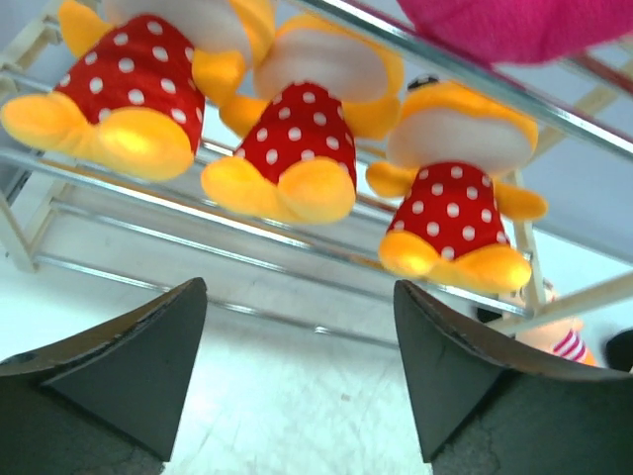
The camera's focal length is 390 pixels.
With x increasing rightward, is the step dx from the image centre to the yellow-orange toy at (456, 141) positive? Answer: yes
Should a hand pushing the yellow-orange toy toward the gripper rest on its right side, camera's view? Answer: yes
